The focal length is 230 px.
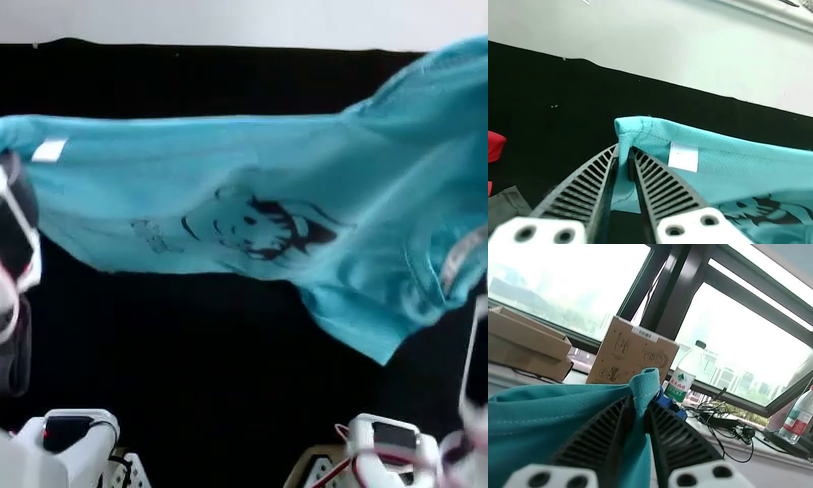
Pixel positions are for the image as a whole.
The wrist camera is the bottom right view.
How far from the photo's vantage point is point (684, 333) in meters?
0.866

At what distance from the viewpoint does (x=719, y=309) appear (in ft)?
2.856

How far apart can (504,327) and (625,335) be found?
0.267m

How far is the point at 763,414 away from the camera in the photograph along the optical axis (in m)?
1.051

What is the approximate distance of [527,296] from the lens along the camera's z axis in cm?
71.8

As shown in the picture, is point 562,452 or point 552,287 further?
point 552,287

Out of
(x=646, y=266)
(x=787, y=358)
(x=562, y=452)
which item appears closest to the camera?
(x=562, y=452)

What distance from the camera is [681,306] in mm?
679

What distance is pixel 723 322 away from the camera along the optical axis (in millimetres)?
896

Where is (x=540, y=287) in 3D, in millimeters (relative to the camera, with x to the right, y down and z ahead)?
(-333, -231, 721)

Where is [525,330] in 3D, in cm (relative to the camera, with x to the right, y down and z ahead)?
(-26.3, -6.8, 50.0)

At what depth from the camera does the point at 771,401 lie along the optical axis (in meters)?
1.078

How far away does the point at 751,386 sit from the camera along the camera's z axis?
3.380ft

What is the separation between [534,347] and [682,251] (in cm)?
46.9

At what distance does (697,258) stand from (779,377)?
707mm

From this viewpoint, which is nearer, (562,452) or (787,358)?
(562,452)

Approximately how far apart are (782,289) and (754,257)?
169mm
